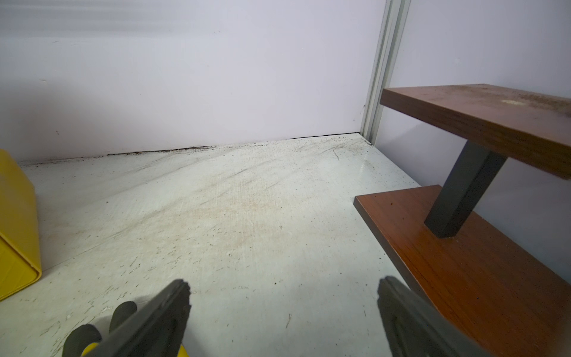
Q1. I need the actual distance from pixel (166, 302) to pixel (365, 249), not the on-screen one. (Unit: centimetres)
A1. 22.9 cm

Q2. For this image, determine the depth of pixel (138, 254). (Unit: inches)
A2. 9.4 in

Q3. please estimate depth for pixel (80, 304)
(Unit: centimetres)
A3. 19.6 cm

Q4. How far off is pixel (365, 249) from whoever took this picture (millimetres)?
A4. 248 mm

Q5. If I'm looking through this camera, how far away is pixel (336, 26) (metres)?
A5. 0.392 m

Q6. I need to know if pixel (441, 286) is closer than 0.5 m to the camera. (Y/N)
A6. Y

